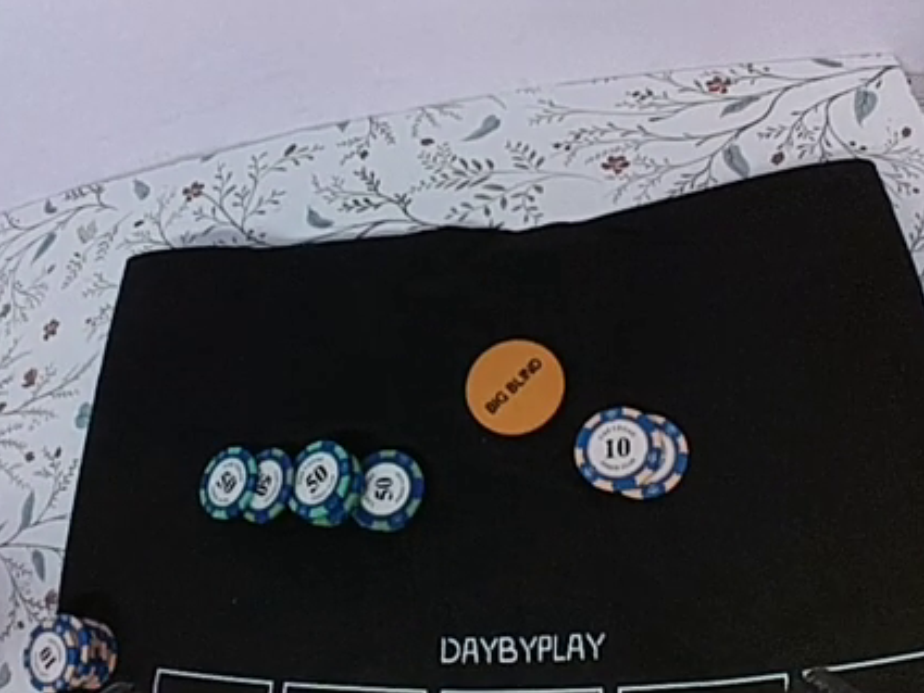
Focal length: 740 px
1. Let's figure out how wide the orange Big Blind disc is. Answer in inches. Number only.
1.9
